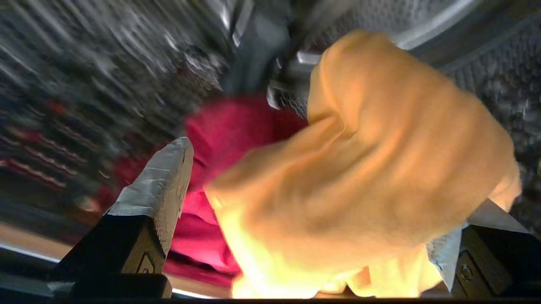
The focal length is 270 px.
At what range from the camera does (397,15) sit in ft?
1.395

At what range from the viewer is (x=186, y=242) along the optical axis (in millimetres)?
245

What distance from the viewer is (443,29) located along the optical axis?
403 millimetres

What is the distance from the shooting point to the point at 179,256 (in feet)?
0.812

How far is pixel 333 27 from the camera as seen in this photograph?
0.464 m

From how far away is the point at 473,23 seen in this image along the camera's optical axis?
371 millimetres

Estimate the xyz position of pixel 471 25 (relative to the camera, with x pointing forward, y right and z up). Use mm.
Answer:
(373, 272, 177)

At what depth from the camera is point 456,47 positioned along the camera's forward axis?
385mm

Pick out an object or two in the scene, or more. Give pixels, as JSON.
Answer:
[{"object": "yellow-orange cloth", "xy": [380, 148]}, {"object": "pink-red garment", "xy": [228, 127]}]

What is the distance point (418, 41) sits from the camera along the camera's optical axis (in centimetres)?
42.6

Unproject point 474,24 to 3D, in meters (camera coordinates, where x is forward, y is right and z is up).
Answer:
(0.368, 0.274, 0.176)
